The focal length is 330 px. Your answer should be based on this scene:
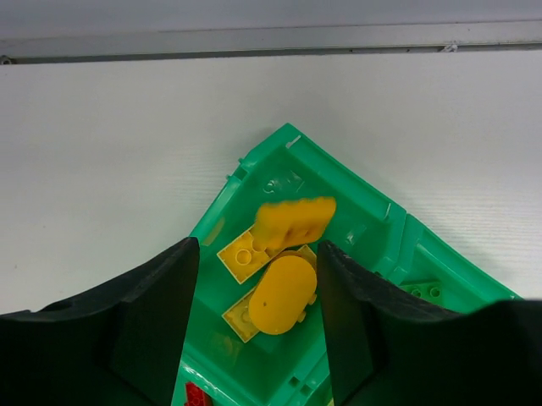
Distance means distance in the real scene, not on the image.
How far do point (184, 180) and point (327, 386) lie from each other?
202 millimetres

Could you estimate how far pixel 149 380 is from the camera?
0.300 feet

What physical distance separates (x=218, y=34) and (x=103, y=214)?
0.197 meters

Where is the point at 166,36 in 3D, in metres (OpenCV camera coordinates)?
(-0.094, -0.159, 0.305)

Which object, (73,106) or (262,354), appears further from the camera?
(73,106)

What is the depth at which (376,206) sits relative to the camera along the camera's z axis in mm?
248

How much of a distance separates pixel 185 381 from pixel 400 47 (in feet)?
1.158

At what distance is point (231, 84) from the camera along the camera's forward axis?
299mm

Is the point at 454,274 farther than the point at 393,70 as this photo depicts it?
No

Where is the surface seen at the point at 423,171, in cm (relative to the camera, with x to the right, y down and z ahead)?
(13.7, -3.3, 29.0)

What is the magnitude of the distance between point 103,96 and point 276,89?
0.160m

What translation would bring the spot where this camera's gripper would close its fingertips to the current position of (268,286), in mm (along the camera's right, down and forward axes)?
(6, 41, 96)

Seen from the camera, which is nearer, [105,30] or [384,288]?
[384,288]

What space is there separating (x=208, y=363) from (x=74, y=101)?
0.861 feet

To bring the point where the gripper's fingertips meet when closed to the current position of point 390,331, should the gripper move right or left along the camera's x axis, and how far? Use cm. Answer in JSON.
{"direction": "right", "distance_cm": 2.8}

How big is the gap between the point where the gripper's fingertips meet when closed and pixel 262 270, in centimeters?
13.7

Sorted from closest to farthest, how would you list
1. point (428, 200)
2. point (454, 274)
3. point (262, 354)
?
point (454, 274) → point (262, 354) → point (428, 200)

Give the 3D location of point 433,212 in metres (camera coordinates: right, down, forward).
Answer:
(0.145, 0.004, 0.289)

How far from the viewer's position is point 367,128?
29.2 cm

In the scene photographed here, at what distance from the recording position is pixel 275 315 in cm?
24.4

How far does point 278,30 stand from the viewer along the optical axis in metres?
0.298

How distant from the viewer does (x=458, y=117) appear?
28.8 centimetres

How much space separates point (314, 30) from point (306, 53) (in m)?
0.021

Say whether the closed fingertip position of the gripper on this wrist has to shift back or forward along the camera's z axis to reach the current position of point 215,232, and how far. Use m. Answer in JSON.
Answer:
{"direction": "forward", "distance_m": 0.083}

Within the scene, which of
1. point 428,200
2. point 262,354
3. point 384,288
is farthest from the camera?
point 428,200

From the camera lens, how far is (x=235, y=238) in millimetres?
280

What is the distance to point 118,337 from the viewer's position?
0.073 metres
